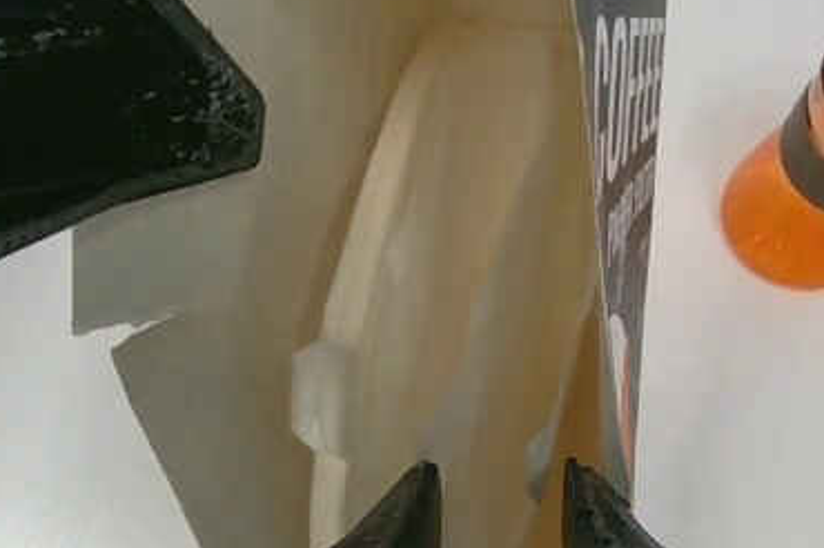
Q: How far should I advance the hand so its fingertips are level with the coffee filter at (401,268)? Give it in cm. Return JSON.
A: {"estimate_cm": 2.9}
Q: What left-right shift would put the TCP in line with the coffee filter at (401,268)? Give it in cm. Return JSON. Count right as positive.
A: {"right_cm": -1.7}
